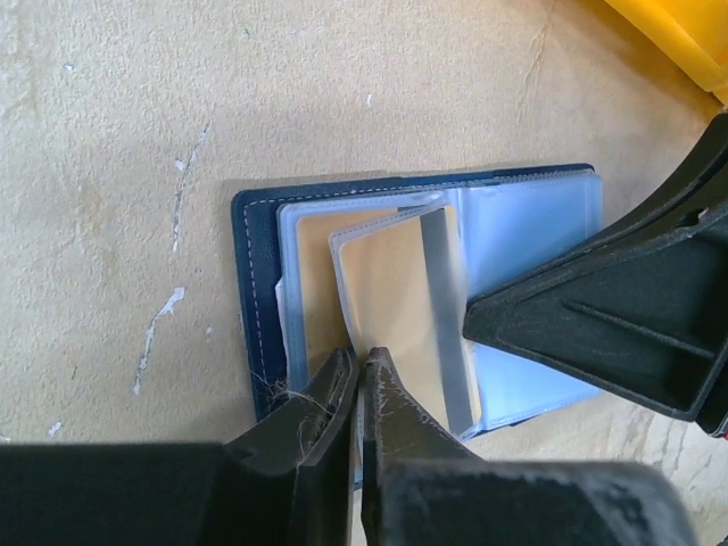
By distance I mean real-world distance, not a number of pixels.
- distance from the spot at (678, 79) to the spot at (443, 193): 17.8 cm
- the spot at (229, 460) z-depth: 3.6 cm
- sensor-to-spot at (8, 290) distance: 11.7 cm
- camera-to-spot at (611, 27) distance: 21.8 cm
